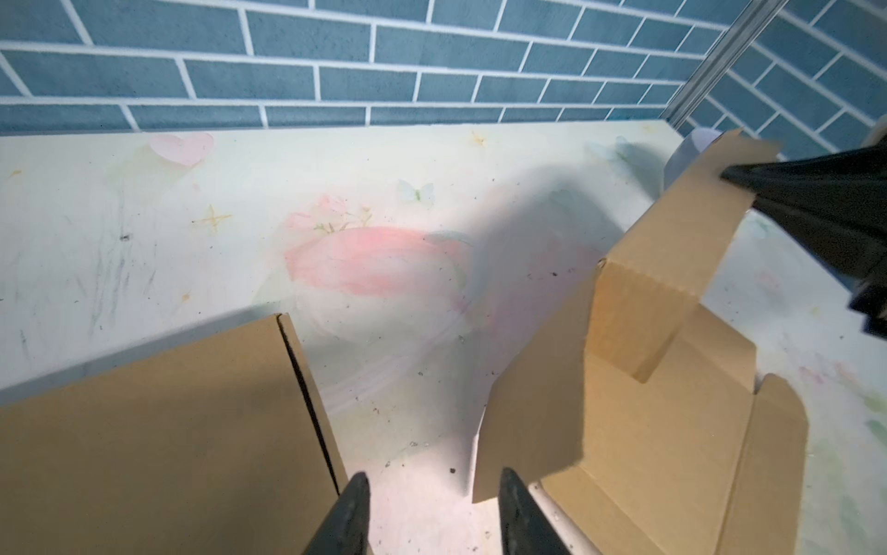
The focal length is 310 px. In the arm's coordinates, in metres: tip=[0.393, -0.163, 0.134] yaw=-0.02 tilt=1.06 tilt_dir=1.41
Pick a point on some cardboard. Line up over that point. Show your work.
Cardboard: at (626, 413)
Spot straight below the gripper: (380, 504)
Error right in the picture ≈ 0.208 m
Error up in the picture ≈ 0.062 m
Picture right, in the arm's axes = (cos(yaw), sin(yaw)) = (cos(-0.02), sin(-0.02)) = (1.000, -0.020)
Picture up, in the arm's axes = (-sin(yaw), cos(yaw)) = (0.020, 1.000)
Move = error right × picture right + error up × picture up = 0.208 × (1.000, -0.020) + 0.062 × (0.020, 1.000) = (0.209, 0.058) m
New position = tip + move = (0.393, -0.163) + (0.209, 0.058) = (0.602, -0.105) m
Length of the move = √(0.209² + 0.058²) = 0.217 m
Lined up before the move (within 0.02 m)? 0.217 ≥ 0.02, so no
